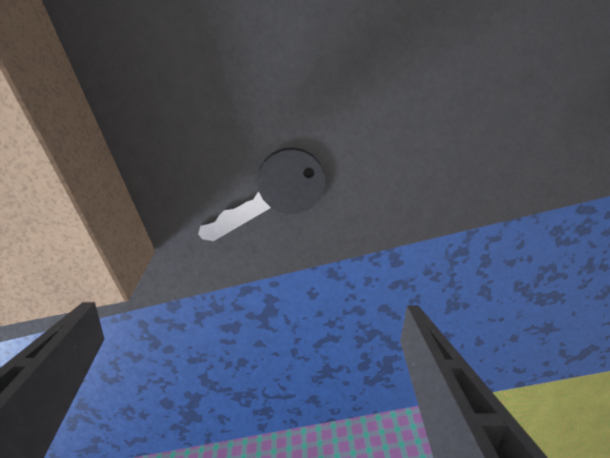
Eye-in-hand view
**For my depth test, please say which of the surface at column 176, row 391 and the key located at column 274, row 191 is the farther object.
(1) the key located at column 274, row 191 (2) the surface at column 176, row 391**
(2)

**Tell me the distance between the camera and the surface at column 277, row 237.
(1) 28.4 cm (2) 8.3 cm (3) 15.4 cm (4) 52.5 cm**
(3)

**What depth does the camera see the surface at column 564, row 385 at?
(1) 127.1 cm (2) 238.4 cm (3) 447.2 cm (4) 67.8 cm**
(1)

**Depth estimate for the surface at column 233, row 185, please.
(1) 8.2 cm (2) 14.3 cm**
(2)

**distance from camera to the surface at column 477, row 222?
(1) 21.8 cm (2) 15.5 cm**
(2)

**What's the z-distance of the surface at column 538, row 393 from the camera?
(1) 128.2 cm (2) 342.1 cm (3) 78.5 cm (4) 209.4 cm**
(1)

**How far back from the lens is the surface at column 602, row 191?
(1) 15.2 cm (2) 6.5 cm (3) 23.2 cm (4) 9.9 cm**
(1)

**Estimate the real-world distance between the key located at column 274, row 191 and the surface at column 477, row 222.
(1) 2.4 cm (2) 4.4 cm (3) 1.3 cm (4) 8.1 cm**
(4)

